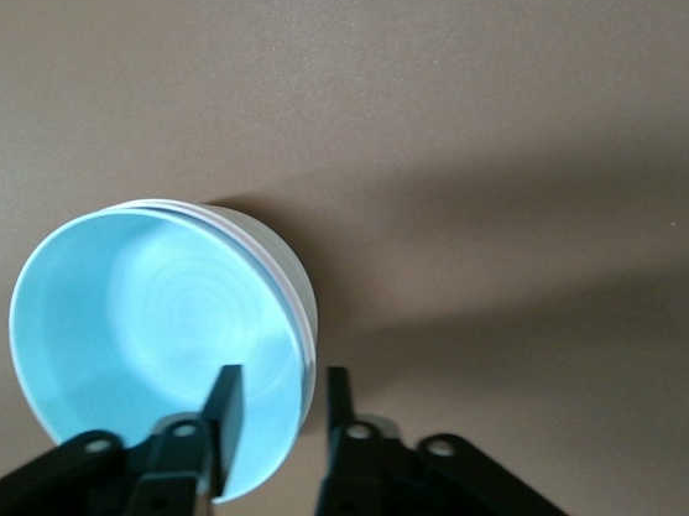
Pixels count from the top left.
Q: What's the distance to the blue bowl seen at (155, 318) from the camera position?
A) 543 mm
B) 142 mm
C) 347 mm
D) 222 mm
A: D)
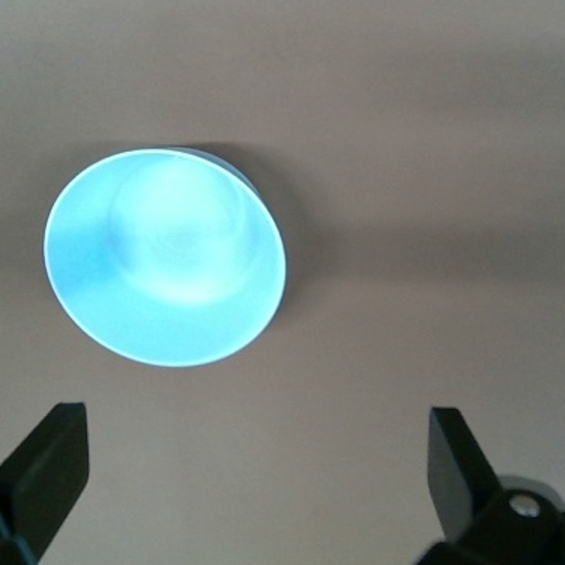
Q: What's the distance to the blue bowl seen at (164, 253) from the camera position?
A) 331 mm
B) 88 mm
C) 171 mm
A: A)
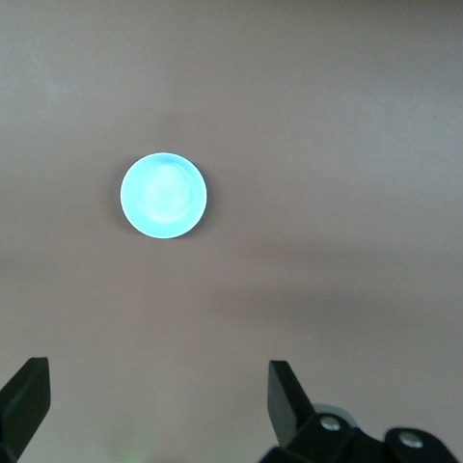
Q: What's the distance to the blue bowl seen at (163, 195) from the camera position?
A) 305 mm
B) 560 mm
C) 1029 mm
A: B)
